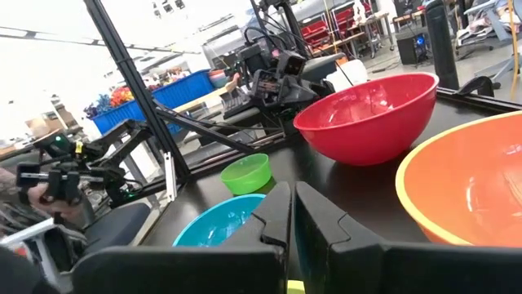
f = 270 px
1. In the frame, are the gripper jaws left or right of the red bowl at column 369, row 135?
Left
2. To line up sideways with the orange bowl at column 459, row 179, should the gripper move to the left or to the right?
Right
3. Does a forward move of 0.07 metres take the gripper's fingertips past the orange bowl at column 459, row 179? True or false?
False
